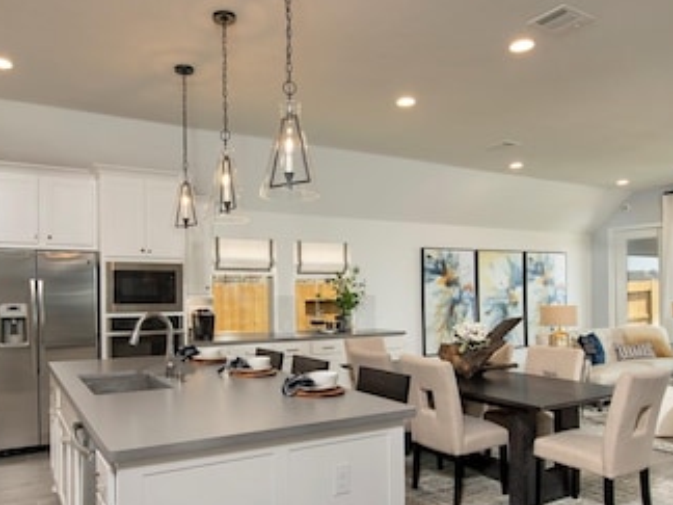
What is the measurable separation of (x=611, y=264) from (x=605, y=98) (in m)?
5.77

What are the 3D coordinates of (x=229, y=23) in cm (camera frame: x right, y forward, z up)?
(-63, 342, 129)

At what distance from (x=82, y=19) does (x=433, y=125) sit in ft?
10.8

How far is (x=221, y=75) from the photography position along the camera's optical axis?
4.22 metres

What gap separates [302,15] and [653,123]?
4067 mm

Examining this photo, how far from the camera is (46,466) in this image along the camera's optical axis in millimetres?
4263

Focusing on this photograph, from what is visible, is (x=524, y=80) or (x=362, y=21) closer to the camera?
(x=362, y=21)

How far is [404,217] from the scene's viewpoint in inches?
314

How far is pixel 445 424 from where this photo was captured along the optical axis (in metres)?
3.49

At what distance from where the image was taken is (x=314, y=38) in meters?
3.68

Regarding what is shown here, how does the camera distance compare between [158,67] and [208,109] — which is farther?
[208,109]

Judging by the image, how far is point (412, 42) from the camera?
381cm

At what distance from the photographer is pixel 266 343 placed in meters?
6.00

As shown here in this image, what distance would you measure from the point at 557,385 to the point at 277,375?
6.37 ft

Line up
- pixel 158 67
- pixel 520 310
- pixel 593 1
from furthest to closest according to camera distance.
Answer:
pixel 520 310 > pixel 158 67 > pixel 593 1

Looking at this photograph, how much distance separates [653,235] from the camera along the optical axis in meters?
9.59

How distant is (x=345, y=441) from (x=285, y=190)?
1.30 meters

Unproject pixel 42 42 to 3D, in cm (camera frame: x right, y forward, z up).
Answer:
(-185, 361, 128)

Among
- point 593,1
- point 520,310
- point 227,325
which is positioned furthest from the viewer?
point 520,310

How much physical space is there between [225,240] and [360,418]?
4675 mm

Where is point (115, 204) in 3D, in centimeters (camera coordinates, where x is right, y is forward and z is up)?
(-206, 520, 42)

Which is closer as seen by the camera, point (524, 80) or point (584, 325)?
point (524, 80)

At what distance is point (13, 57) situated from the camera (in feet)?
12.5
